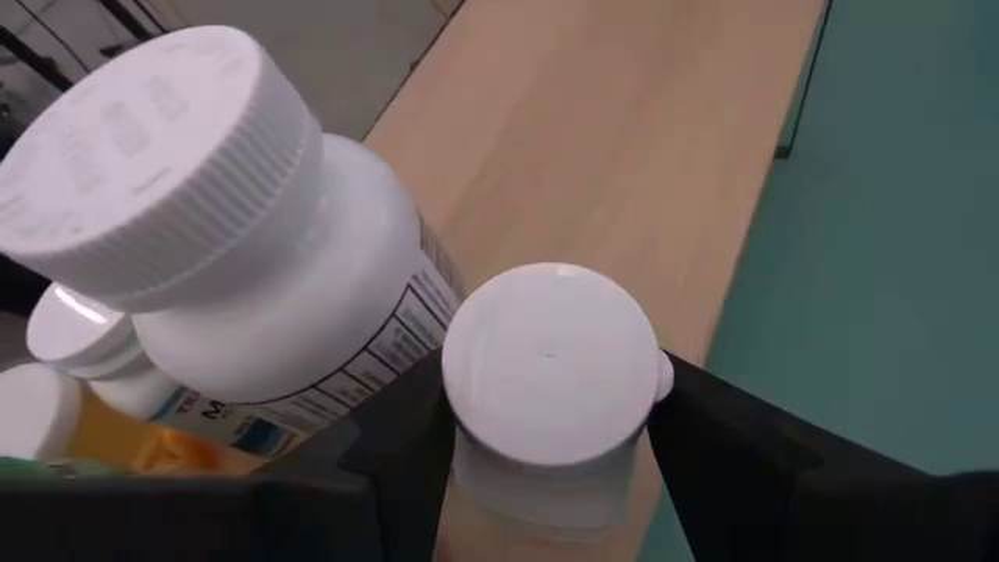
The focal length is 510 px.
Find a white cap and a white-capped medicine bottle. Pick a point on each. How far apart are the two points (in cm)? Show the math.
White cap: pixel (150, 169), depth ≈ 7.4 cm
White-capped medicine bottle: pixel (209, 216), depth ≈ 7.3 cm
Offset across the image ≈ 1.2 cm
Depth offset = 7.4 - 7.3 = 0.1 cm
Straight-line distance = √(offset across the image² + depth offset²) = √(1.2² + 0.1²) = 1.2 cm
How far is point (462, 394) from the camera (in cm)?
8.6
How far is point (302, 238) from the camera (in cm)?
8.8
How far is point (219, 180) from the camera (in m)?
0.073
